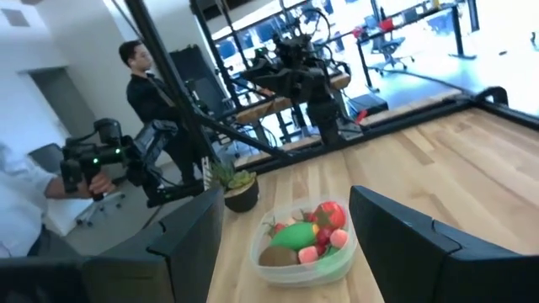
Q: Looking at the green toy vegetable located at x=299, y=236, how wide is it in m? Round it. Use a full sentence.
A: Width-wise, the green toy vegetable located at x=299, y=236 comes in at 0.04 metres.
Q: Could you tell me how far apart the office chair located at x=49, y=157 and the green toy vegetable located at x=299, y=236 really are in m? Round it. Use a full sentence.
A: The actual distance between the office chair located at x=49, y=157 and the green toy vegetable located at x=299, y=236 is close to 4.03 metres.
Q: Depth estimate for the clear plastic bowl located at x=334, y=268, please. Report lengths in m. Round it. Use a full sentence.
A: The distance from the camera to the clear plastic bowl located at x=334, y=268 is 0.36 metres.
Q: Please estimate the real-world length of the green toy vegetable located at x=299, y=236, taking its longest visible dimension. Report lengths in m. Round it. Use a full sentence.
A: The longest visible dimension of the green toy vegetable located at x=299, y=236 is 0.07 metres.
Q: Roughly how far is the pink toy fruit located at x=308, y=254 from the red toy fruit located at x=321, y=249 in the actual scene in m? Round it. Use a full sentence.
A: As the crow flies, the pink toy fruit located at x=308, y=254 to the red toy fruit located at x=321, y=249 is 0.03 metres.
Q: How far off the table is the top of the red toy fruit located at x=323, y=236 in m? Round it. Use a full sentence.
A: Measured up from the table, the highest point of the red toy fruit located at x=323, y=236 is at 0.05 metres.
